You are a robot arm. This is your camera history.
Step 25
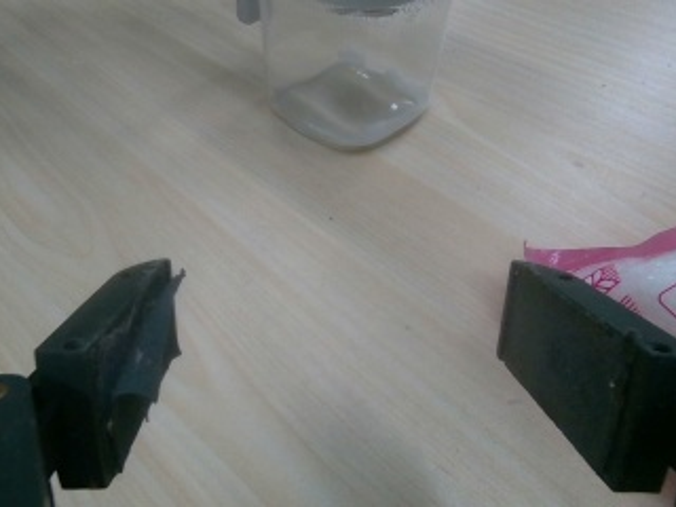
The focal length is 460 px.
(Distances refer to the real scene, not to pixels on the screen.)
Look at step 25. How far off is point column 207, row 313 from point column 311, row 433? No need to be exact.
2 in
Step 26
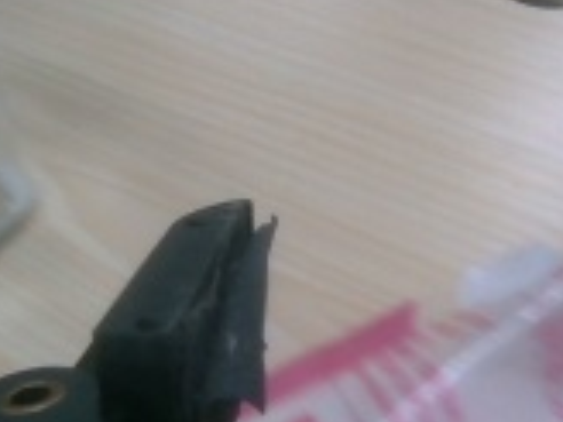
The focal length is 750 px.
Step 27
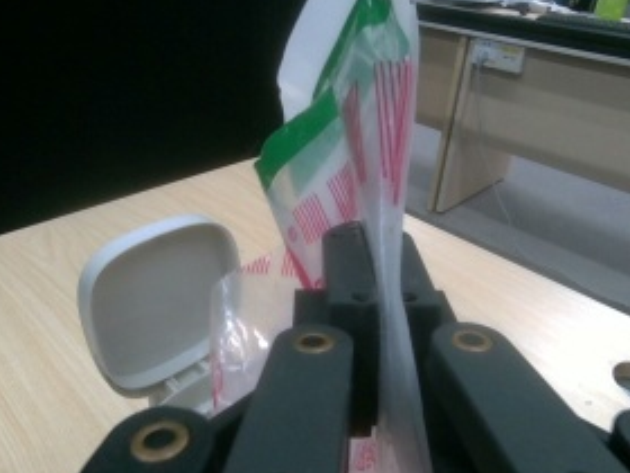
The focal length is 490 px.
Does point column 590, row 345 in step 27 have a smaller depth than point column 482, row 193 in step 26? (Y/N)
N
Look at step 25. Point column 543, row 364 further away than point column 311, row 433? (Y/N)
N
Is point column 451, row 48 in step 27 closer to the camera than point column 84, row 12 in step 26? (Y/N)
N
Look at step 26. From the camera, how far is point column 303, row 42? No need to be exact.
14 in
